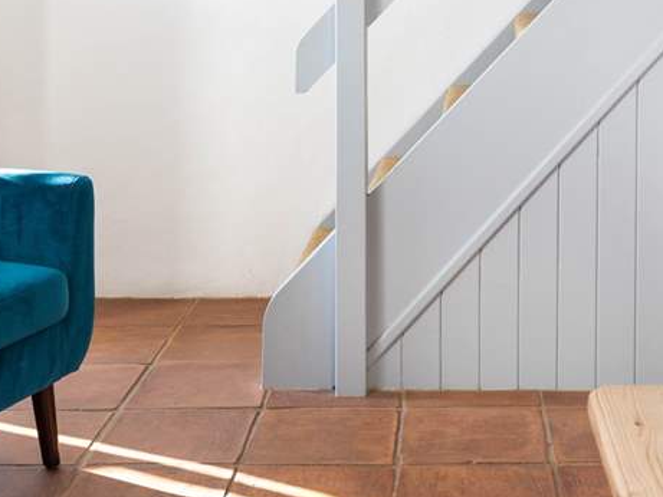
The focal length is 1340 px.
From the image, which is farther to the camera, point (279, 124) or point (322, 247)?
point (279, 124)

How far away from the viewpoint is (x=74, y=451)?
2.86 m

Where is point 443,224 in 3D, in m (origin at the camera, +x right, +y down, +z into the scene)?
(0.26, -0.06, 3.13)

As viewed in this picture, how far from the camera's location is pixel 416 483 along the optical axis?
8.49ft

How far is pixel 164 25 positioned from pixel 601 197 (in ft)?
5.51

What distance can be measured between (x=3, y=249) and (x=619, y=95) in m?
1.38

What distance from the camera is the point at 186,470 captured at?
273 cm

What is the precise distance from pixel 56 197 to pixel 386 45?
166 cm

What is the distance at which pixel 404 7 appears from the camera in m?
4.05

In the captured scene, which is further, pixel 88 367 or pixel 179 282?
pixel 179 282

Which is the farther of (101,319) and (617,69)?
(101,319)

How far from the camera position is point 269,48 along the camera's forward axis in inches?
163

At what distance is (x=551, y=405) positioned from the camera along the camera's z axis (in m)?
3.04

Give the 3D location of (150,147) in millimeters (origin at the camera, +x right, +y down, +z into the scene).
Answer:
(-555, -317, 4257)

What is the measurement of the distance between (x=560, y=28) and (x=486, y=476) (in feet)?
3.50

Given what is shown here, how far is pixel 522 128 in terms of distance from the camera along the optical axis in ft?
10.1

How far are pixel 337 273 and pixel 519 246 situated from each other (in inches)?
17.0

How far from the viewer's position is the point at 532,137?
307cm

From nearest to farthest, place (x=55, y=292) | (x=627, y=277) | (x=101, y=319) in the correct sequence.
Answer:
(x=55, y=292)
(x=627, y=277)
(x=101, y=319)

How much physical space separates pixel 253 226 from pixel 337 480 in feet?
5.71

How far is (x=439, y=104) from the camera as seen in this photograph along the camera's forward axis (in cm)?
380

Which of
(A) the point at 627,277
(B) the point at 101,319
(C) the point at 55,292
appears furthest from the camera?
(B) the point at 101,319

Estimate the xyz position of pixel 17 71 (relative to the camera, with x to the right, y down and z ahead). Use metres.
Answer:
(-0.95, -0.55, 4.24)
